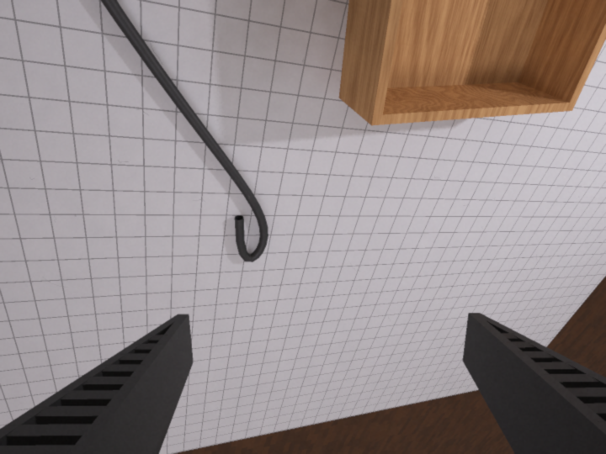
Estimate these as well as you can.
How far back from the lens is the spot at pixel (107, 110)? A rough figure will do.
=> about 22 centimetres
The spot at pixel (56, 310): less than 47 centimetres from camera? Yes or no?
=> yes
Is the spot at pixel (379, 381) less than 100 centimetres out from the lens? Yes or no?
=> yes
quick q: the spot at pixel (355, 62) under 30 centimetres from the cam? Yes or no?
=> yes
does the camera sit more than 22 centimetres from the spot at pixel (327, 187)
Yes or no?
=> yes
